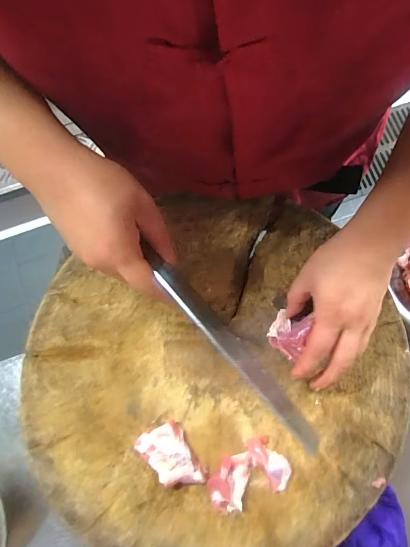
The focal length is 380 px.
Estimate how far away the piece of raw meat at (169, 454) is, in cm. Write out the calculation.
Edges: (162, 424), (193, 484)
Real size ≈ 6.9 cm
Size in the image = sqrt((193 - 162)^2 + (484 - 424)^2) = 68 px
Distance = focal length * real size / size in the image = 380 * 6.9 / 68 = 38.6 cm
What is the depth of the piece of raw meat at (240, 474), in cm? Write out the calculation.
Edges: (213, 504), (283, 455)
Real size ≈ 8.6 cm
Size in the image = sqrt((283 - 213)^2 + (504 - 455)^2) = 85 px
Distance = focal length * real size / size in the image = 380 * 8.6 / 85 = 38.4 cm
